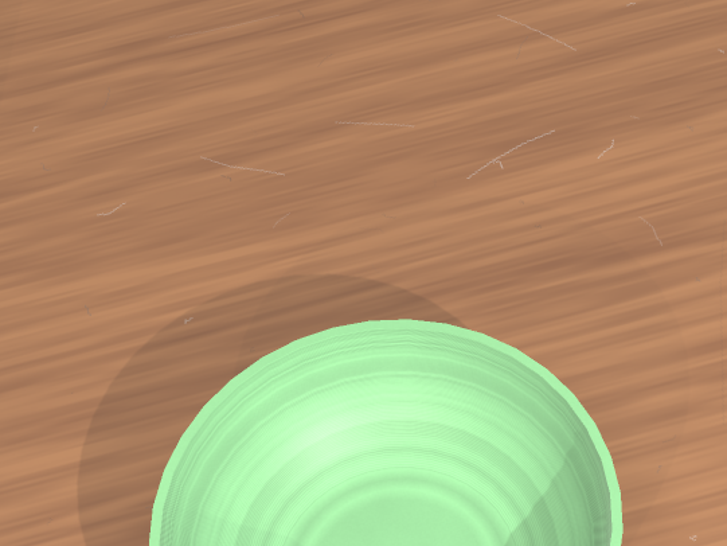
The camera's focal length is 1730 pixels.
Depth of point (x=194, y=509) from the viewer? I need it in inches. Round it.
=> 20 inches
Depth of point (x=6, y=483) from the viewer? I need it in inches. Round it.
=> 22 inches
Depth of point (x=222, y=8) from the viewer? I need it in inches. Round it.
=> 27 inches
